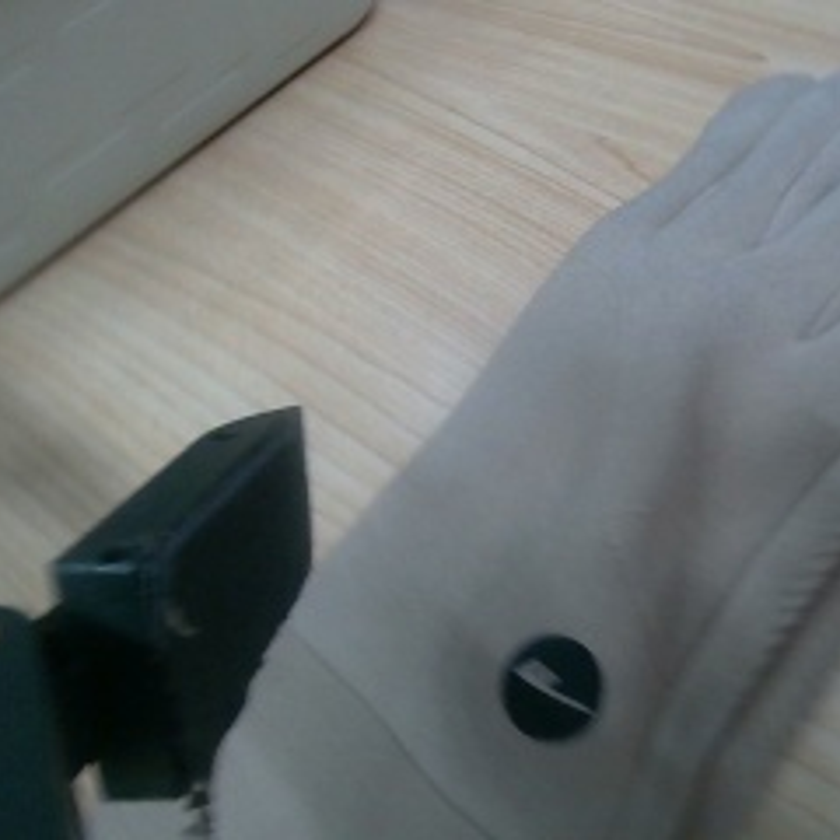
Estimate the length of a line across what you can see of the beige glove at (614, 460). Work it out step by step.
Real size ≈ 7.4 cm
Opposite edges: (481, 382), (825, 584)
Size in pixels = √((825 - 481)² + (584 - 382)²) = 399 px
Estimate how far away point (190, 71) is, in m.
0.229
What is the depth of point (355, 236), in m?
0.218
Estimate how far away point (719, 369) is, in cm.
14.0
